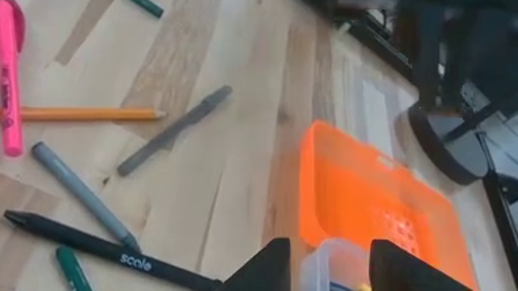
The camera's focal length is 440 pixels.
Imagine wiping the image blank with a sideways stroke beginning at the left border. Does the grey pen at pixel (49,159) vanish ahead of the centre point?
yes
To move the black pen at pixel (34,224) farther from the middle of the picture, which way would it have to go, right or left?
left
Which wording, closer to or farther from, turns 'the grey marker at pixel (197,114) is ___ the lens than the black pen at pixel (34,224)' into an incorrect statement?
closer to
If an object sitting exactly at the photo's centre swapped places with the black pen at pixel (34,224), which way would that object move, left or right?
left
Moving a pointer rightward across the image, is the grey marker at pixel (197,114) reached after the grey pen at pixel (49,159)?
yes
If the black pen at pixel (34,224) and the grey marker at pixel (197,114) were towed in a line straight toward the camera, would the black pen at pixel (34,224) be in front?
yes
